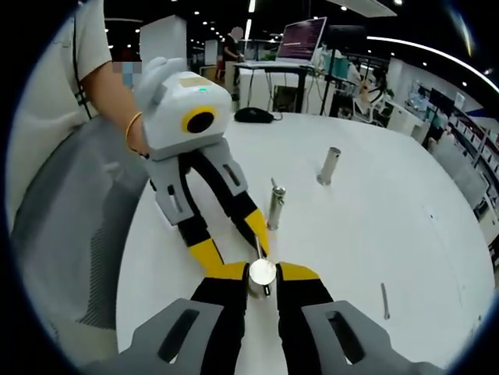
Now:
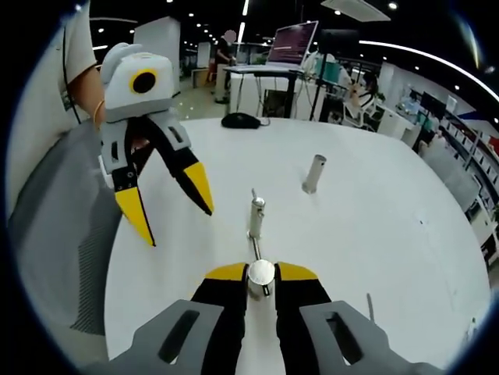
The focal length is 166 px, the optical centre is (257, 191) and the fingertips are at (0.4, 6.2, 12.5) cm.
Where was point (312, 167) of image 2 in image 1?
[327, 159]
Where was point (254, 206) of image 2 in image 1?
[275, 194]
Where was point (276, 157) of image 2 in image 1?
[290, 150]
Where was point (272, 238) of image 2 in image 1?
[288, 229]
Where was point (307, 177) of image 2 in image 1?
[322, 170]
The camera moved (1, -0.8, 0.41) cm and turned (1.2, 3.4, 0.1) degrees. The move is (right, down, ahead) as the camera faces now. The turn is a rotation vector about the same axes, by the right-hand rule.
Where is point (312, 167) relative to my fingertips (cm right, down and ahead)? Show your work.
Same point in image 1: (327, 159)
Lens distortion: small
Corrected for the turn = (327, 159) rotated by (-1.2, -3.4, -0.1) degrees = (315, 163)
Disparity in y = 163 − 167 = -4 px, too small to triangulate
Estimated depth ≈ 24.5 cm
Right of the camera ≈ 8.4 cm
Down from the camera ≈ -3.7 cm
Offset = (right, down, depth) − fingertips = (8.4, -3.7, 24.5) − (0.4, 6.2, 12.5) = (8.0, -9.9, 12.0) cm
Is that point where the fingertips would close? no
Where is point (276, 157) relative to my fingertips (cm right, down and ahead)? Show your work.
Same point in image 1: (290, 150)
Lens distortion: small
Corrected for the turn = (290, 150) rotated by (-1.2, -3.4, -0.1) degrees = (280, 154)
Disparity in x = 280 − 276 = 4 px, too small to triangulate
Estimated depth ≈ 34.0 cm
Right of the camera = (x − centre x) × depth / focal length = (276 − 257) × 34.0 / 166 = 3.9 cm
Down from the camera = (y − centre y) × depth / focal length = (157 − 191) × 34.0 / 166 = -7.0 cm
Offset = (right, down, depth) − fingertips = (3.9, -7.0, 34.0) − (0.4, 6.2, 12.5) = (3.5, -13.2, 21.5) cm
Is that point where the fingertips would close? no
